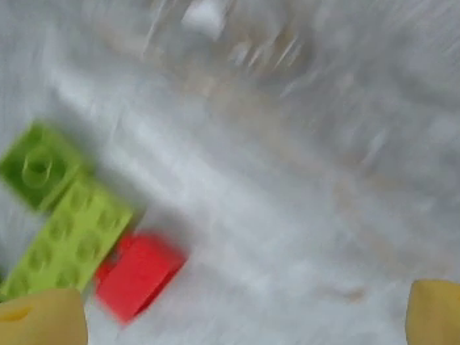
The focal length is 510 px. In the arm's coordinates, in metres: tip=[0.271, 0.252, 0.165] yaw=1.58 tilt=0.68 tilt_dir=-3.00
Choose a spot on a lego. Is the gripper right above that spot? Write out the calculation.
Lego: pixel (128, 282)
Going straight down, the gripper lands at: (281, 264)
Offset right in the picture ≈ -0.061 m
Offset up in the picture ≈ -0.004 m
Picture right, in the arm's axes = (cos(yaw), sin(yaw)) = (cos(1.58), sin(1.58)) = (-0.009, 1.000)
Picture up, in the arm's axes = (-sin(yaw), cos(yaw)) = (-1.000, -0.009)
Move = offset right × picture right + offset up × picture up = -0.061 × (-0.009, 1.000) + (-0.004) × (-1.000, -0.009) = (0.005, -0.061) m
New position = tip + move = (0.271, 0.252) + (0.005, -0.061) = (0.276, 0.191) m
Distance to move = √(0.005² + (-0.061)²) = 0.061 m
Lined up (within 0.02 m)? 0.061 ≥ 0.02, so no
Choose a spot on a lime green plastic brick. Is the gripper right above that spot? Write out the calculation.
Lime green plastic brick: pixel (90, 219)
Going straight down, the gripper lands at: (281, 264)
Offset right in the picture ≈ -0.083 m
Offset up in the picture ≈ 0.022 m
Picture right, in the arm's axes = (cos(yaw), sin(yaw)) = (cos(1.58), sin(1.58)) = (-0.009, 1.000)
Picture up, in the arm's axes = (-sin(yaw), cos(yaw)) = (-1.000, -0.009)
Move = offset right × picture right + offset up × picture up = -0.083 × (-0.009, 1.000) + 0.022 × (-1.000, -0.009) = (-0.021, -0.083) m
New position = tip + move = (0.271, 0.252) + (-0.021, -0.083) = (0.250, 0.169) m
Distance to move = √((-0.021)² + (-0.083)²) = 0.086 m
Lined up (within 0.02 m)? 0.086 ≥ 0.02, so no
